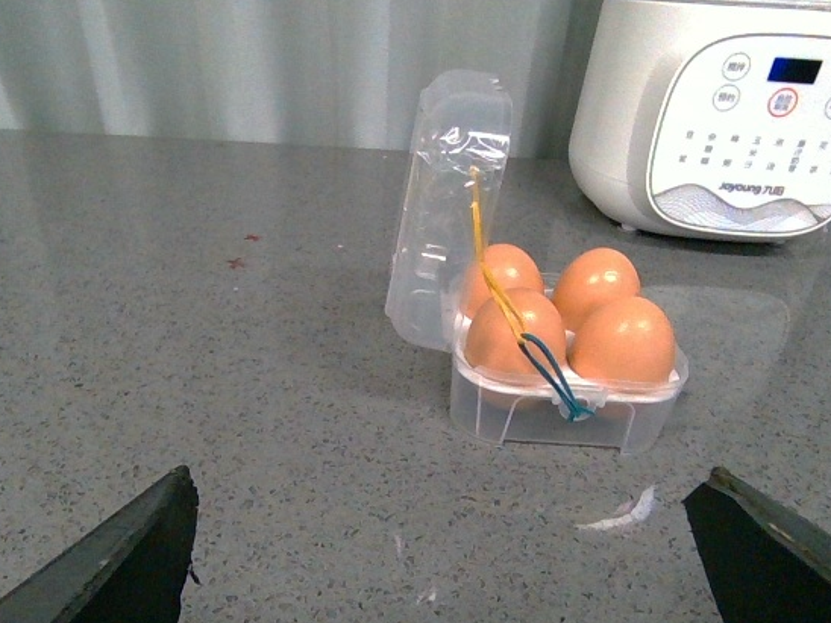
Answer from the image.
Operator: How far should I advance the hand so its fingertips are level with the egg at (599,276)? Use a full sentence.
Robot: The along-axis distance from the fingertips to the egg at (599,276) works out to 18.8 centimetres.
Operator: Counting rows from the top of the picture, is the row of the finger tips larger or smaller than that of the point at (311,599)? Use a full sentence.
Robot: The row number is smaller for the finger tips.
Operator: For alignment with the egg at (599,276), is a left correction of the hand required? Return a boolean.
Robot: False
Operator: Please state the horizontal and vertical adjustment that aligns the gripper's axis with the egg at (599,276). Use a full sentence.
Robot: To line the gripper up with the egg at (599,276) in its own frame, it should move 9.0 centimetres to the right and 3.7 centimetres down.
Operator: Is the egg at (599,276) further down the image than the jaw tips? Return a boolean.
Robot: False.
